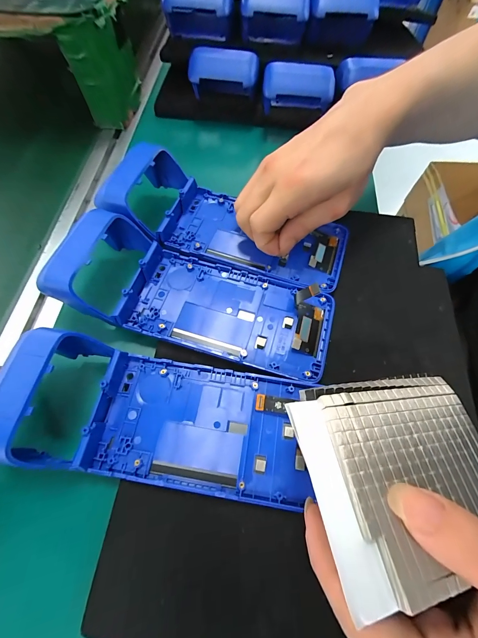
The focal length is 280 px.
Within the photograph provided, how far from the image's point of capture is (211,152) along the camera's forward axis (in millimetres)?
377

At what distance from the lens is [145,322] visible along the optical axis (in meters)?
0.227

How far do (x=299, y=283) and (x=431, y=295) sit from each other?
0.119 meters

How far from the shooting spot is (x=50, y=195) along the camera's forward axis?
1.375 ft

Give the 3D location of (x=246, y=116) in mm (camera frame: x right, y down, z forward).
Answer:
(10, -266, 370)

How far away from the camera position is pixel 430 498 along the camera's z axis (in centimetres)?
12.2

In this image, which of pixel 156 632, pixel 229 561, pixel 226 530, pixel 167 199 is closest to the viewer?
pixel 156 632

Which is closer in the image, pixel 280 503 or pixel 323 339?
pixel 280 503

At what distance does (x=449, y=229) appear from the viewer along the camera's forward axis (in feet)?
2.730

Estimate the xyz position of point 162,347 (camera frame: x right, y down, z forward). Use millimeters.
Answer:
(-63, 23, 230)

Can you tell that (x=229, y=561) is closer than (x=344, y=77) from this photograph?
Yes

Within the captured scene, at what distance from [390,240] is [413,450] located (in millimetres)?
211

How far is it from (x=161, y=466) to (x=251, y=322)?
12.2 centimetres

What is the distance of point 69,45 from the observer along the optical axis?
28.1 centimetres

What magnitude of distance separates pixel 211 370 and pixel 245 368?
26 mm

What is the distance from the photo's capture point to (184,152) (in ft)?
1.226

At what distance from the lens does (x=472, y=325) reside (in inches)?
10.33

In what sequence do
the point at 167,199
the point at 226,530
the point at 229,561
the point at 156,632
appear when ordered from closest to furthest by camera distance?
the point at 156,632 → the point at 229,561 → the point at 226,530 → the point at 167,199

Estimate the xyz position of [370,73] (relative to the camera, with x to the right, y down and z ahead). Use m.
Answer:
(0.154, -0.286, 0.328)

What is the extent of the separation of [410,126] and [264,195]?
0.137m

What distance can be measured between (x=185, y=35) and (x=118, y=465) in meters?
0.511

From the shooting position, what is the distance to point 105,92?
0.329 metres

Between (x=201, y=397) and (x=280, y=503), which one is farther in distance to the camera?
(x=201, y=397)
